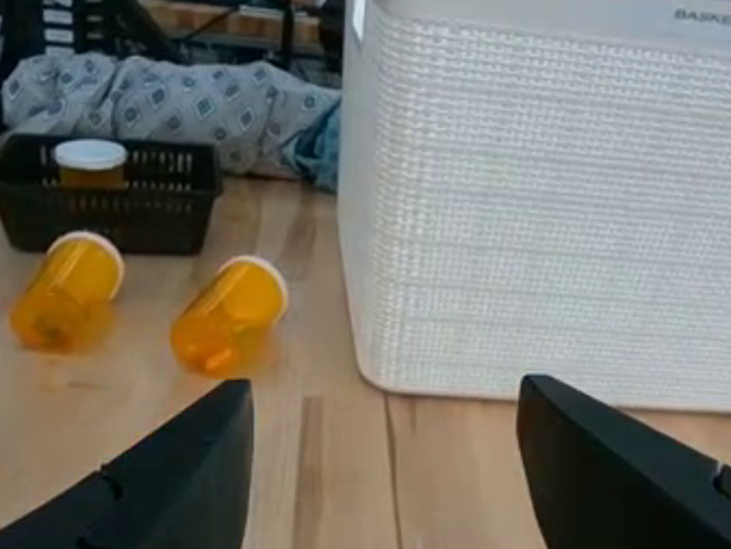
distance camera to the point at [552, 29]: 11.3 in
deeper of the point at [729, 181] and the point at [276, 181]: the point at [276, 181]
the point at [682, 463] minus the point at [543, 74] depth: -8.7 in
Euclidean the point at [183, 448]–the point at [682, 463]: 2.1 in
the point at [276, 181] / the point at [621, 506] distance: 24.0 in
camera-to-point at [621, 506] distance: 3.0 in
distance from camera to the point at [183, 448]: 3.1 in
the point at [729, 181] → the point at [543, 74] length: 4.1 in
